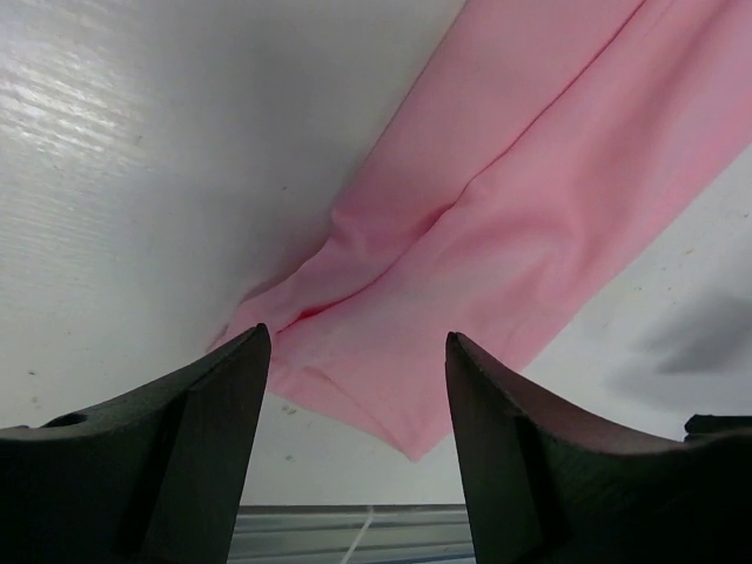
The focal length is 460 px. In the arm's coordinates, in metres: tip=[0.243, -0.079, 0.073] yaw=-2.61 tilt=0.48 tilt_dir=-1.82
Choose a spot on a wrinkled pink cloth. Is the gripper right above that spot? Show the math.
Wrinkled pink cloth: pixel (559, 128)
Where the gripper would land: (310, 250)
Gap right in the image ≈ 0.118 m
Gap up in the image ≈ 0.045 m
Image right, in the arm's axes = (cos(yaw), sin(yaw)) = (cos(-2.61), sin(-2.61)) = (-0.862, -0.507)
Image up, in the arm's axes = (-sin(yaw), cos(yaw)) = (0.507, -0.862)
Move = gap right × image right + gap up × image up = 0.118 × (-0.862, -0.507) + 0.045 × (0.507, -0.862) = (-0.079, -0.099) m
New position = tip + move = (0.243, -0.079) + (-0.079, -0.099) = (0.164, -0.178) m
Distance to move = √((-0.079)² + (-0.099)²) = 0.127 m
Lined up (within 0.02 m)? 0.127 ≥ 0.02, so no
